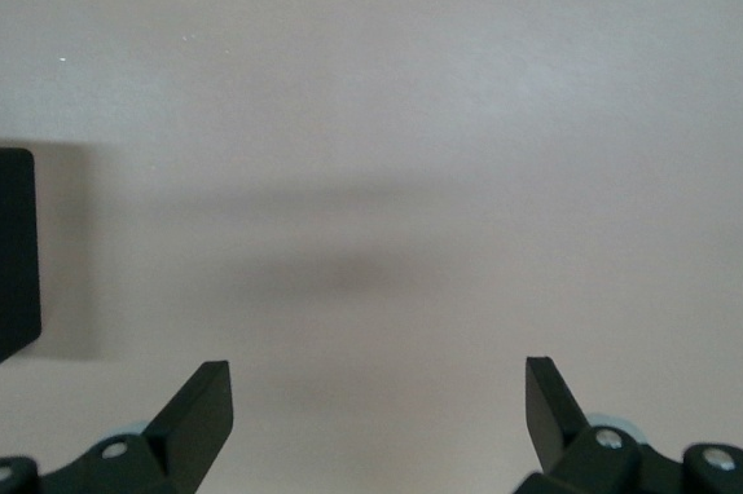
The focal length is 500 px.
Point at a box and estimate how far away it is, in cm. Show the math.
Position in the image: (12, 248)
Edge pixels: (18, 148), (18, 351)
Apparent span = 351 − 148 = 203 px
Physical span ≈ 22.2 cm
Depth = focal length × physical span / apparent span = 500 × 22.2 / 203 = 54.7 cm
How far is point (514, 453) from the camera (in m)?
0.559
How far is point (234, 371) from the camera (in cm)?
56.3
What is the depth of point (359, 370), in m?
0.556
